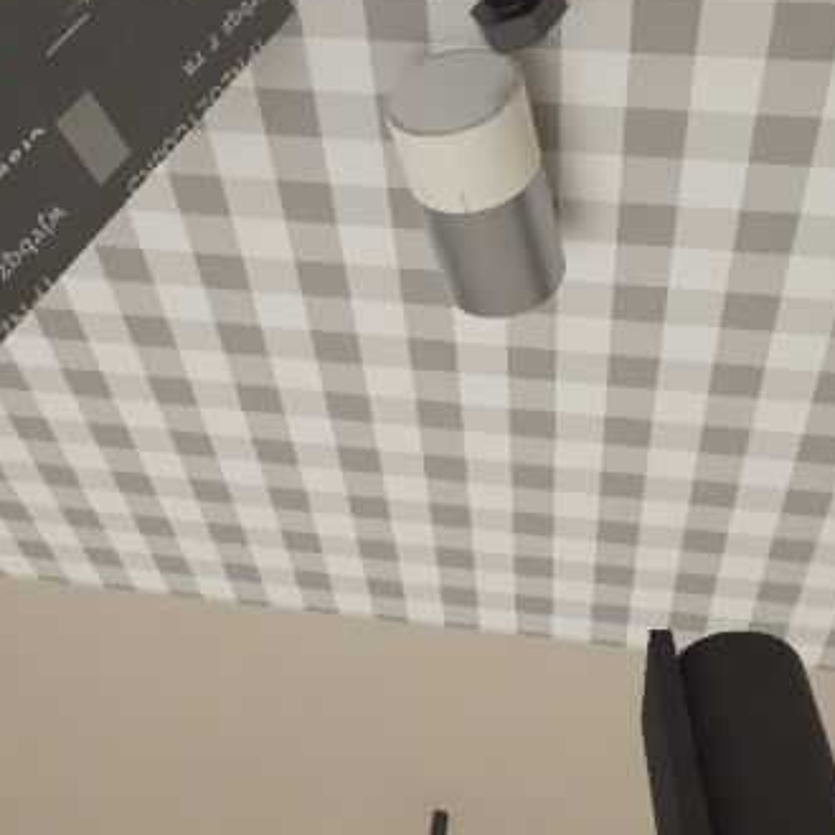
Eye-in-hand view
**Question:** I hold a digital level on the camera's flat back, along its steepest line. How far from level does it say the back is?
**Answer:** about 54 degrees

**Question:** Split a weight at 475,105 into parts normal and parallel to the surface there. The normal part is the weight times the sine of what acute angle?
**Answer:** about 0 degrees

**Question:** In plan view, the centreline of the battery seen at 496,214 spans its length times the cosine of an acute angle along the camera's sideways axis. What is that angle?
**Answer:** about 75 degrees

